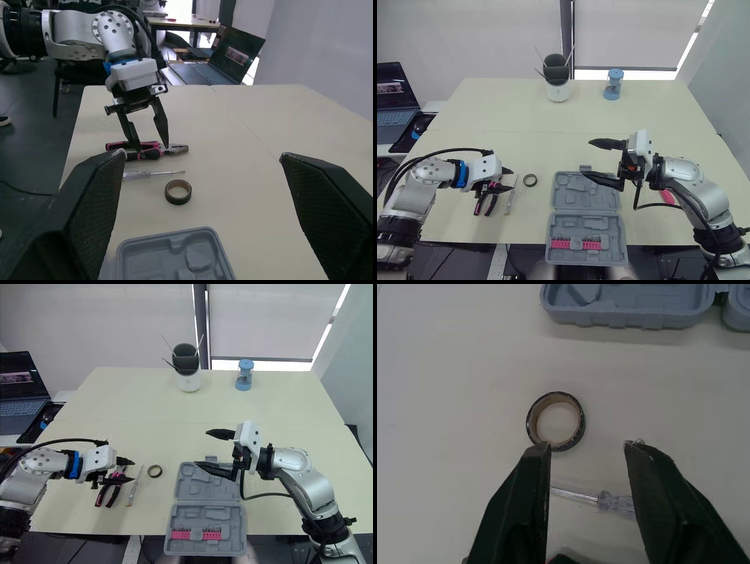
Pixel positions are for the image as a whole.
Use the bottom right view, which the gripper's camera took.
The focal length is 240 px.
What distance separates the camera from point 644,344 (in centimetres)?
17.3

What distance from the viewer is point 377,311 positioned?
0.257 m

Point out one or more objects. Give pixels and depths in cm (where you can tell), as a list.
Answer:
- clear-handled screwdriver [602, 499]
- tape roll [581, 422]: 16.5 cm

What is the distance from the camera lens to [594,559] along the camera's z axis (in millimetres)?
149

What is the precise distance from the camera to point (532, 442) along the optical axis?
173 mm

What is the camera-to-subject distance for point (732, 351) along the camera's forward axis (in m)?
0.156

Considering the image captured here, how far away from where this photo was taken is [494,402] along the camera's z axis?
0.194 metres

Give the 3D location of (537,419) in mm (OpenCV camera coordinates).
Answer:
(-19, -3, 180)

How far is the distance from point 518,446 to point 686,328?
0.485ft

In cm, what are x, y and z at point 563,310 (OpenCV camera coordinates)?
(0.0, -8.2, 17.4)

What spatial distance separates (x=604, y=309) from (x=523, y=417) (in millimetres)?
97

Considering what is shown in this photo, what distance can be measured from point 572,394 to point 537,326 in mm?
67

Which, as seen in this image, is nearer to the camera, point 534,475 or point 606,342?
point 534,475

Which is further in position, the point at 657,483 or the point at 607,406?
the point at 607,406

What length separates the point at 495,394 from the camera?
19.5 centimetres

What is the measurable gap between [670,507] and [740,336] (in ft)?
0.507

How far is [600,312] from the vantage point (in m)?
0.168
